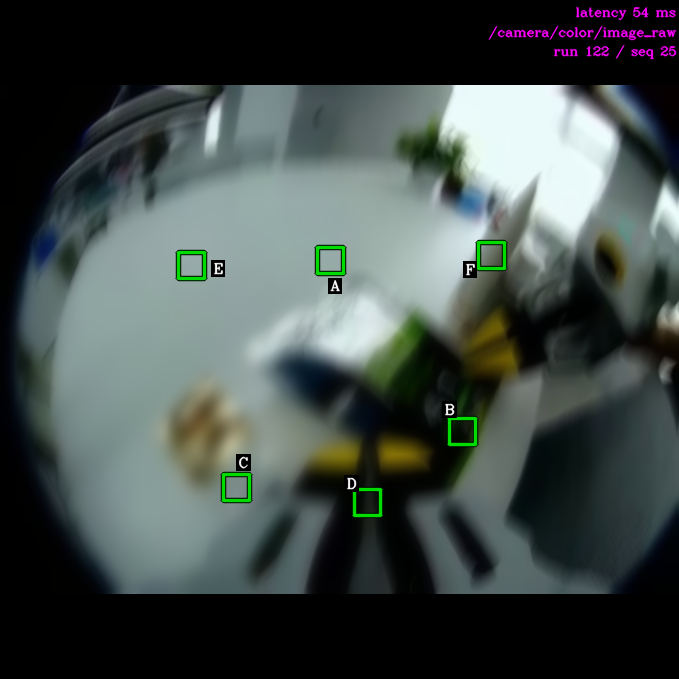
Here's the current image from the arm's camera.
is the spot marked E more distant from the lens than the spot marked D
yes
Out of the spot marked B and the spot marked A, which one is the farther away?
the spot marked A
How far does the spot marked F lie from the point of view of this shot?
15.6 centimeters
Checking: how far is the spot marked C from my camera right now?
10.9 centimeters
